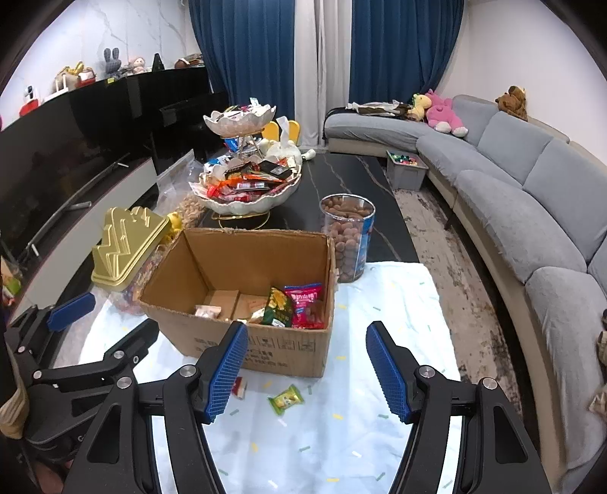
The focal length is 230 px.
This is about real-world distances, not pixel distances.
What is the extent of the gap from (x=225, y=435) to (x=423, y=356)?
1.056 ft

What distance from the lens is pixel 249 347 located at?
0.814ft

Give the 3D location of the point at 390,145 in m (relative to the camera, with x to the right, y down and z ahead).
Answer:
(0.662, -0.921, 1.612)

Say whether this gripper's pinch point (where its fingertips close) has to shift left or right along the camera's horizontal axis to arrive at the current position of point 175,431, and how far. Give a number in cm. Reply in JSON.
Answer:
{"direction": "left", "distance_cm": 3.9}

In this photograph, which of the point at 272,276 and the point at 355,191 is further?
the point at 355,191

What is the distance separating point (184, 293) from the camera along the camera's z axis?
341 millimetres

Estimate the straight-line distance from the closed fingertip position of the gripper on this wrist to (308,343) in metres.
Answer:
0.104

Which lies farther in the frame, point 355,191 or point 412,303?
point 355,191

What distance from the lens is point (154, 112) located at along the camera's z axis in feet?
3.691

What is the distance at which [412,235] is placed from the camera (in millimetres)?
1193

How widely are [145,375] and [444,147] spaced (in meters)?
1.759

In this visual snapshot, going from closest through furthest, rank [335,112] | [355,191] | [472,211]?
[355,191]
[472,211]
[335,112]

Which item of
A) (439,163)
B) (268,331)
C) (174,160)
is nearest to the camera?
(268,331)

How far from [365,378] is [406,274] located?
0.232 metres

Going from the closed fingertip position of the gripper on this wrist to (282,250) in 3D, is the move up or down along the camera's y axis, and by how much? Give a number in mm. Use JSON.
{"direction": "up", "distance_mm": 52}

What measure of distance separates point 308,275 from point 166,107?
1.680m

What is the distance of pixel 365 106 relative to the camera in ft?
5.414

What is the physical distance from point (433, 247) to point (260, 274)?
41.78 inches

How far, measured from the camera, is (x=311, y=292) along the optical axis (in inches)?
14.21

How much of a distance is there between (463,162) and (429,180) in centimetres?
58.0

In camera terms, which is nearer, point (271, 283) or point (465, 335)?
point (271, 283)

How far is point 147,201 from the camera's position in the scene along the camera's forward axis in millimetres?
1423

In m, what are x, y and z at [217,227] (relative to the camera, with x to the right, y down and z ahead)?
(-0.239, -0.091, 0.589)

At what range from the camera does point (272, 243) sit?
0.328m

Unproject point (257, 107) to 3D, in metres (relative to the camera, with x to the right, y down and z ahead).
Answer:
(-0.139, -0.431, 0.544)

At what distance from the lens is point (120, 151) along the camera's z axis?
1.211 meters

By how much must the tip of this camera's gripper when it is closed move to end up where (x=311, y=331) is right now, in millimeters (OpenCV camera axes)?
(3, 27, 78)
